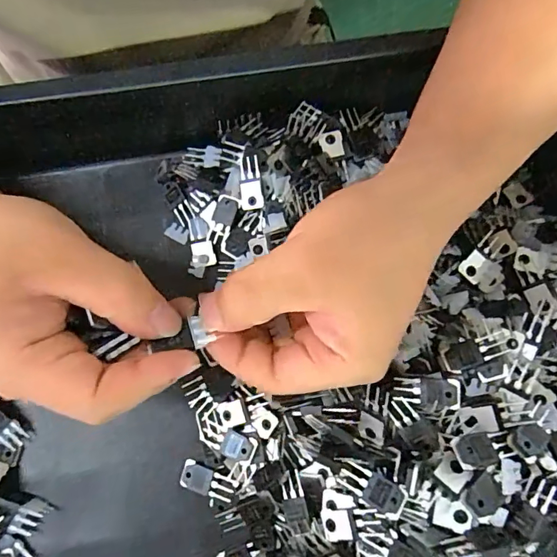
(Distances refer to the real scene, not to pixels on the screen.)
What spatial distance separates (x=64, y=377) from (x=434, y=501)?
183mm

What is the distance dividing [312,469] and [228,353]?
4.10 inches

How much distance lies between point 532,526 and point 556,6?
0.786ft

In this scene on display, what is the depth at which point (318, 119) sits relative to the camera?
311mm

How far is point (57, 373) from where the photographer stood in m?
0.179

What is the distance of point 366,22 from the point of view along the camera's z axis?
0.523 m

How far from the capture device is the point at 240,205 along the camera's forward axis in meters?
0.316

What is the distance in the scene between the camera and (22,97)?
0.335 meters

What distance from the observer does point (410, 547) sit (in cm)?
23.2

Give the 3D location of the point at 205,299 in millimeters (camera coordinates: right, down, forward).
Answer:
(-33, 9, 213)

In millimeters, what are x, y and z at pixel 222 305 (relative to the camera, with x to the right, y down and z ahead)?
(-24, 12, 202)

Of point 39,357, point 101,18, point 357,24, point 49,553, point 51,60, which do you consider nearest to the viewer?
point 39,357

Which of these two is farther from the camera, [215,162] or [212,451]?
[215,162]

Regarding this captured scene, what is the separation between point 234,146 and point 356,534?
0.789ft

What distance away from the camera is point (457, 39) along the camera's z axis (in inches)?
9.49

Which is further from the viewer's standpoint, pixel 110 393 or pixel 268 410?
pixel 268 410

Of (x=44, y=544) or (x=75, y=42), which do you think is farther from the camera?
(x=75, y=42)

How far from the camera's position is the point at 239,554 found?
27.4 cm

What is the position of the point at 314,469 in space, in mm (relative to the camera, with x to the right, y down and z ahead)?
(20, 108, 269)

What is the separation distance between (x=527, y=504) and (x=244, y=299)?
17.2 cm

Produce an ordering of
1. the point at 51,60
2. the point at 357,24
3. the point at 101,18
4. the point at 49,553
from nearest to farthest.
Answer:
the point at 49,553
the point at 101,18
the point at 51,60
the point at 357,24

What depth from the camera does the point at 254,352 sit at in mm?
211

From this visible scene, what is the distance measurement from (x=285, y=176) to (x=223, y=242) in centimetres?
6.0
